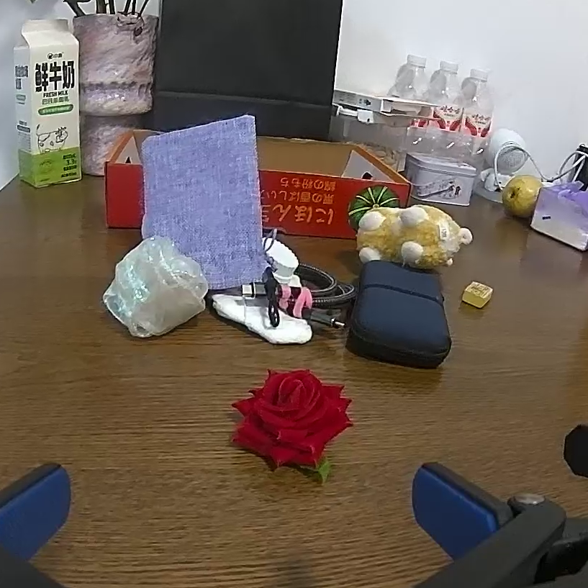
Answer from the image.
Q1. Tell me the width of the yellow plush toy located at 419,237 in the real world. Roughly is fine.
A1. ~5 cm

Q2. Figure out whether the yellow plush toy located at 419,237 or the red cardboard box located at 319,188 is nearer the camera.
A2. the yellow plush toy

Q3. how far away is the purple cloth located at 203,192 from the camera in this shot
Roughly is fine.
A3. ~40 cm

